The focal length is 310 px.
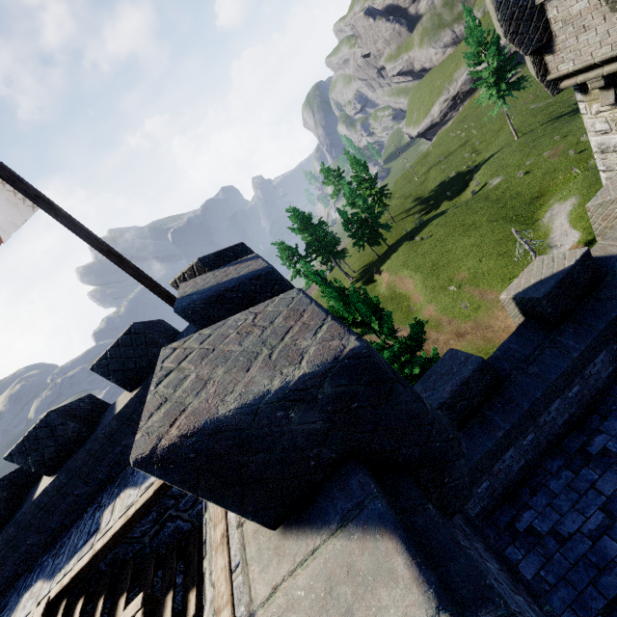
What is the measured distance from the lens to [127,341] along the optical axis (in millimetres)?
6434

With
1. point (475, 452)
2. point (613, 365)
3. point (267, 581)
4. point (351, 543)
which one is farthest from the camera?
point (613, 365)

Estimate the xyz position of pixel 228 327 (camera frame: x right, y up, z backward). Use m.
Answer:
(-0.66, -0.16, -2.56)

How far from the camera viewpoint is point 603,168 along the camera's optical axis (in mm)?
9117

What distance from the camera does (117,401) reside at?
283 inches

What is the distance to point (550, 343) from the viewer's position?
6.32 meters

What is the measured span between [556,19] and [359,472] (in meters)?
10.4

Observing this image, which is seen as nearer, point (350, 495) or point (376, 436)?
point (350, 495)

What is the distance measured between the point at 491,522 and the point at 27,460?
388 inches

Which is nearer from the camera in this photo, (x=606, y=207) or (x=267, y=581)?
(x=267, y=581)

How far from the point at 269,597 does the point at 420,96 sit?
85.4 meters

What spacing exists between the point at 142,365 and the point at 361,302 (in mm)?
7957

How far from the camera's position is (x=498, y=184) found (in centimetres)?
3303

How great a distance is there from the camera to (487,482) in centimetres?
619

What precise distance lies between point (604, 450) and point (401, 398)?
278 inches

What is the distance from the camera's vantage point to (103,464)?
6.76 metres

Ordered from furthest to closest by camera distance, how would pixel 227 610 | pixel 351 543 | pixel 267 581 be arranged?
pixel 227 610, pixel 267 581, pixel 351 543

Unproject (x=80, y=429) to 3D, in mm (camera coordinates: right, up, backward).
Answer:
(-4925, -2614, -6664)

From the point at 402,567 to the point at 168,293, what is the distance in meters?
5.43

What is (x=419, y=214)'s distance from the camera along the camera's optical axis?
148 ft

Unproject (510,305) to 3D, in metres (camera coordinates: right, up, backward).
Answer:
(4.71, 0.08, -7.19)

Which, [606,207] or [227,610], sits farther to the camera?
[606,207]

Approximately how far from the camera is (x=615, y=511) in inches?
214
